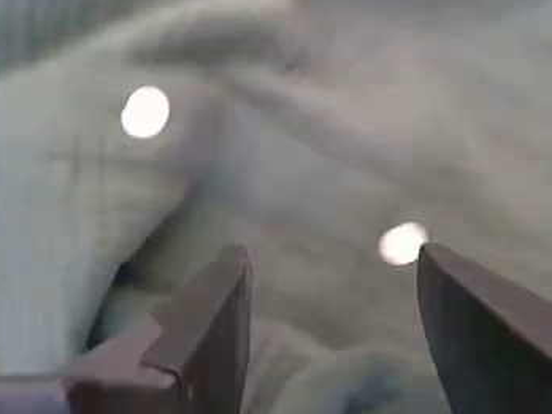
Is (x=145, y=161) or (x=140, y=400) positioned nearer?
(x=140, y=400)

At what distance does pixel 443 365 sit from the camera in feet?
0.307

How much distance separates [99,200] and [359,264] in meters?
0.079

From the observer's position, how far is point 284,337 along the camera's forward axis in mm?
148

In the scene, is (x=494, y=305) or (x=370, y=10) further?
(x=370, y=10)

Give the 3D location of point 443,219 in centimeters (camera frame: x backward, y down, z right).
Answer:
(-16.9, 0.4, 5.5)

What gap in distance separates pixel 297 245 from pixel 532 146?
0.096 m

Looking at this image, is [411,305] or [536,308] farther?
[411,305]

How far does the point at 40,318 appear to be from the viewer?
128mm

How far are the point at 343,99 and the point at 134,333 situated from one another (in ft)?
0.416

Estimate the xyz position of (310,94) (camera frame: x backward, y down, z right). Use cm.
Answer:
(-17.3, -3.8, 1.2)

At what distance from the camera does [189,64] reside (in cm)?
16.6

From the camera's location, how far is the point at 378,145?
0.170m

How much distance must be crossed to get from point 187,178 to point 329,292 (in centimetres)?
5.4

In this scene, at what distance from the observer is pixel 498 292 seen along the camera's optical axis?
80mm

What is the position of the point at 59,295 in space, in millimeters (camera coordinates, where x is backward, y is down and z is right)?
(-129, 22, -54)

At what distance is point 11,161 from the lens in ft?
0.465

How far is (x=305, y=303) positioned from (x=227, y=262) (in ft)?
0.203

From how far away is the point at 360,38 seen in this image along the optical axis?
0.635ft

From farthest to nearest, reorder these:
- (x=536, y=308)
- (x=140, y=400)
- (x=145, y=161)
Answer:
(x=145, y=161) > (x=536, y=308) > (x=140, y=400)

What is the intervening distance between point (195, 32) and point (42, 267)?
0.088m

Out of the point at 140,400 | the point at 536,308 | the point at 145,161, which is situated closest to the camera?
the point at 140,400

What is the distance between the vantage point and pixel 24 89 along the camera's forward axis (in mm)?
152
